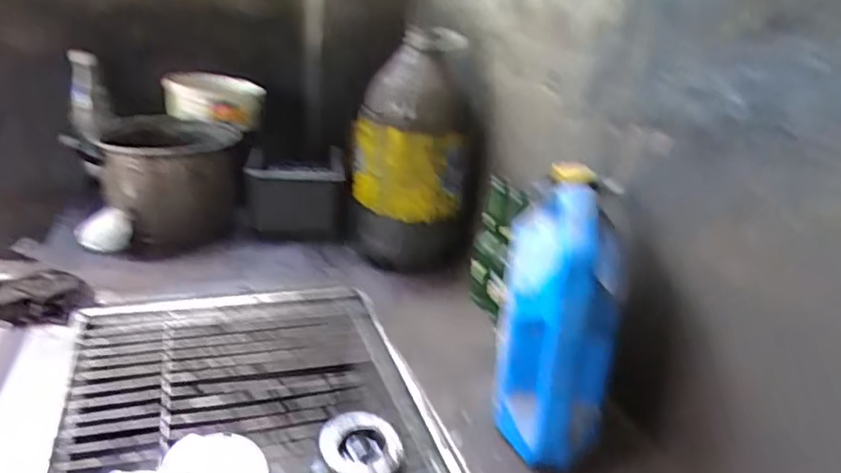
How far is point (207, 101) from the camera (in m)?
1.24
